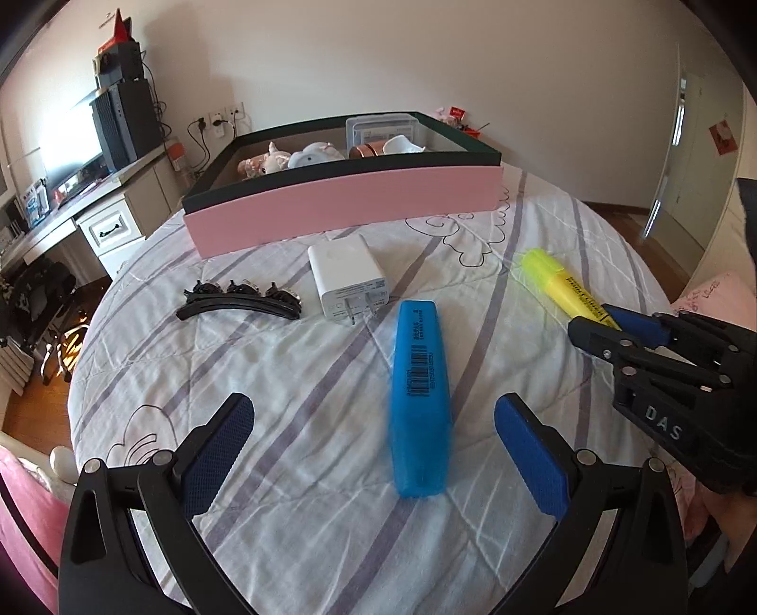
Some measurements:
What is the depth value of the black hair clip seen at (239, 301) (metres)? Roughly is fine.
0.17 m.
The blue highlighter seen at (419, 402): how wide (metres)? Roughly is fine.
0.03 m.
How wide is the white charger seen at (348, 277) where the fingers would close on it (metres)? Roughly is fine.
0.04 m.
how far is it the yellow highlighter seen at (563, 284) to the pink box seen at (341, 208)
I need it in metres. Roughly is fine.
0.18 m.
